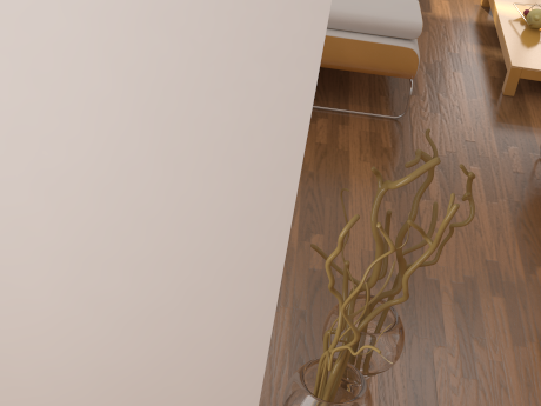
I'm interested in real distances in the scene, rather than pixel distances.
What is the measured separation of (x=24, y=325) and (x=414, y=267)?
0.83 metres

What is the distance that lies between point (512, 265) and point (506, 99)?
4.03 feet

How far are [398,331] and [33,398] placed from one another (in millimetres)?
860

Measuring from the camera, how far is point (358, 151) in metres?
4.14

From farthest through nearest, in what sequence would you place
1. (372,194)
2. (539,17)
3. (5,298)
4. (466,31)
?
1. (466,31)
2. (539,17)
3. (372,194)
4. (5,298)

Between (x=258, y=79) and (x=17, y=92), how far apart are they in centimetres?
44

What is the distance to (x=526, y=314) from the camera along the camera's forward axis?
11.3 feet

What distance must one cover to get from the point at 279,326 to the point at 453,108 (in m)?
1.69

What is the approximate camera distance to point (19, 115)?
192 centimetres

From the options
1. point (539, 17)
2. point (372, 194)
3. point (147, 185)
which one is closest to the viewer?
point (147, 185)

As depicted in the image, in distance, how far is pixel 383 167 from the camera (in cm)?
407

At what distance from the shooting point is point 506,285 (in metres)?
3.57

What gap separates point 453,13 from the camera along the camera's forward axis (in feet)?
17.5

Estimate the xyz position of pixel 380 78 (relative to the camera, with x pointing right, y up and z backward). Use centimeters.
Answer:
(49, 56, -467)

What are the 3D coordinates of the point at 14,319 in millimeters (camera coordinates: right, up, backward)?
(-541, -246, -2213)

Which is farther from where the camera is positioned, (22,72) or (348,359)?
(348,359)

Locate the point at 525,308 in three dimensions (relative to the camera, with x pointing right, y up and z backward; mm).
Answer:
(849, -353, -3479)

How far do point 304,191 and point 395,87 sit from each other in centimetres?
98

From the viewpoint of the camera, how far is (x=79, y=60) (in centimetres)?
185

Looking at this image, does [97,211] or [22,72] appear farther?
[97,211]

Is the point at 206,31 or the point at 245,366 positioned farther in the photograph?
the point at 245,366

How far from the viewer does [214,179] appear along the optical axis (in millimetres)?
1975

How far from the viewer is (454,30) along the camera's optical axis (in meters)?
5.19
